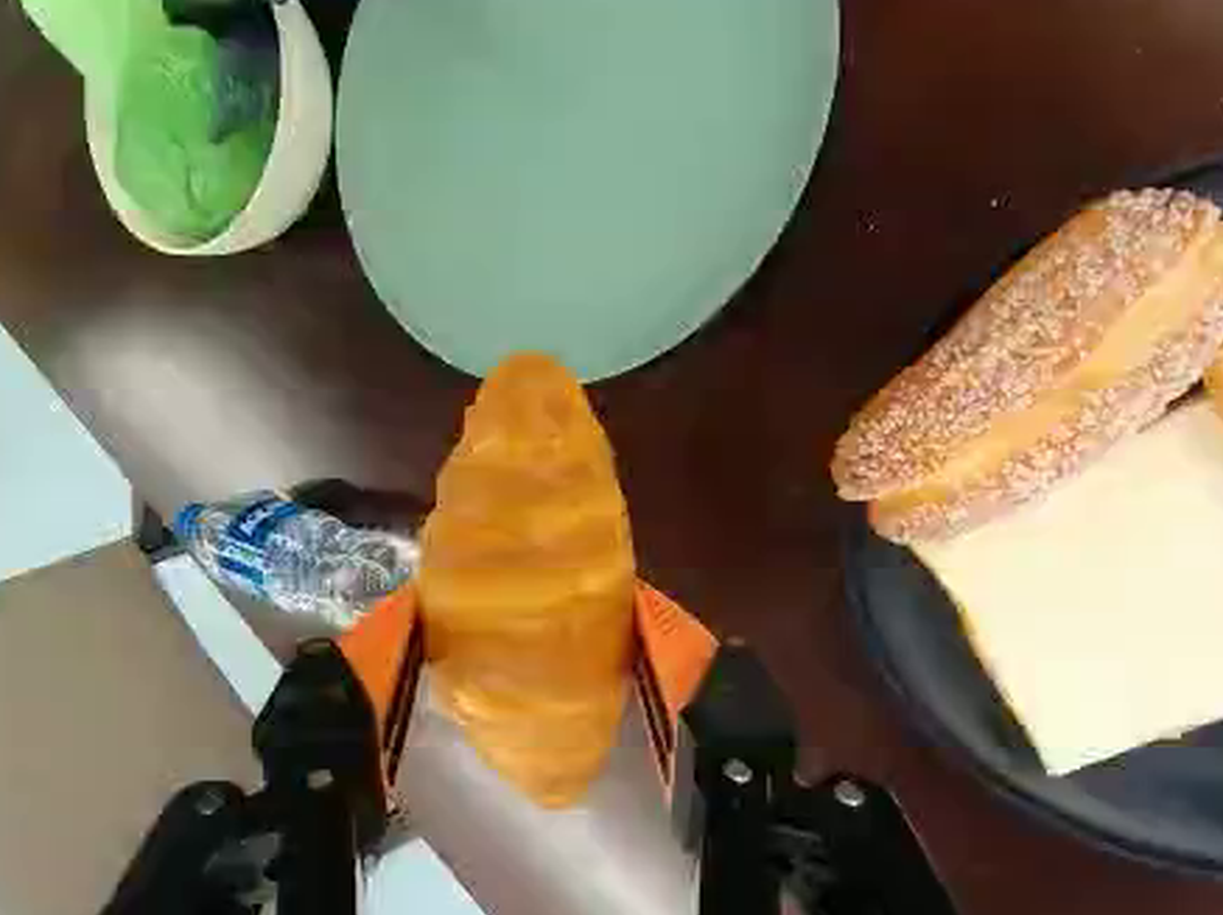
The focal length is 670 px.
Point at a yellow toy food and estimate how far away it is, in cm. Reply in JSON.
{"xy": [527, 577], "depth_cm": 16.2}
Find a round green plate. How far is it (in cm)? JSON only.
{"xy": [594, 57], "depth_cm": 31.1}
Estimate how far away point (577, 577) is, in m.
0.16
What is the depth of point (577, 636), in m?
0.16
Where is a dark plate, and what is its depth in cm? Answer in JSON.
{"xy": [1199, 801], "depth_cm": 24.5}
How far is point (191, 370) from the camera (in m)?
0.48
